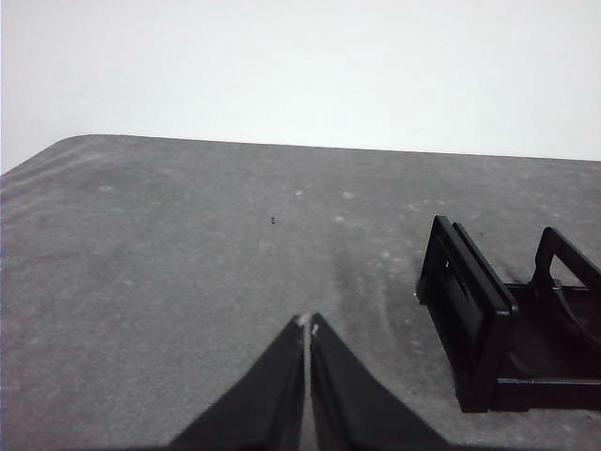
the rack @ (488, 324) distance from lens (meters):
0.240
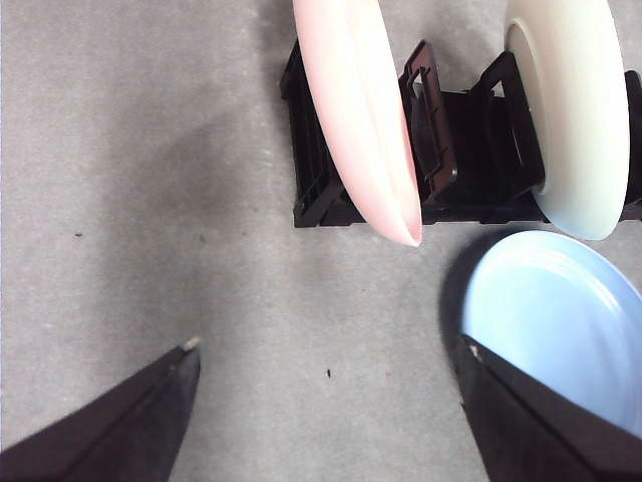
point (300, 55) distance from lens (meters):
0.315
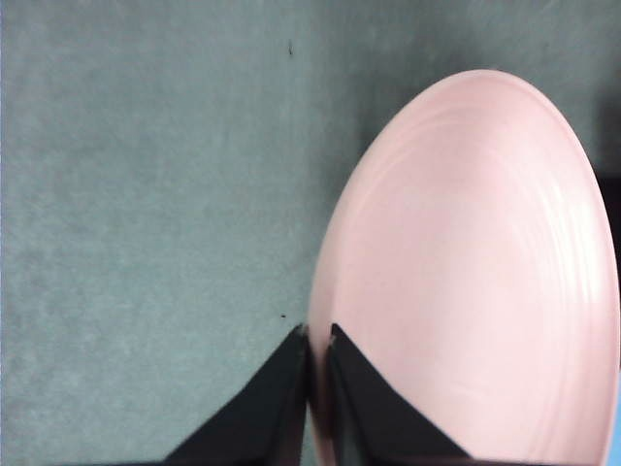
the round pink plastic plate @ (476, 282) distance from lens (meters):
0.201
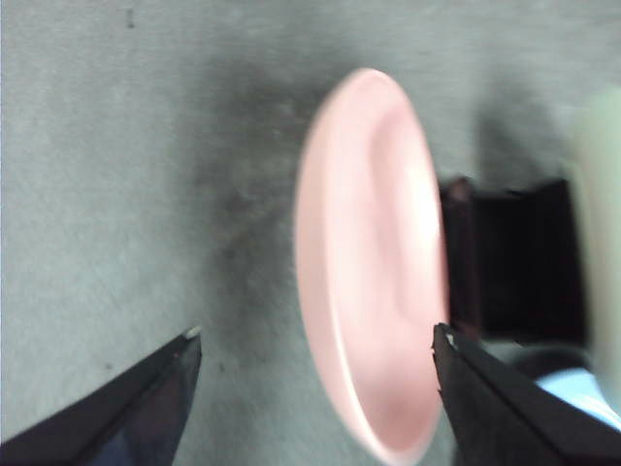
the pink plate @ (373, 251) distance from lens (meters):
0.273
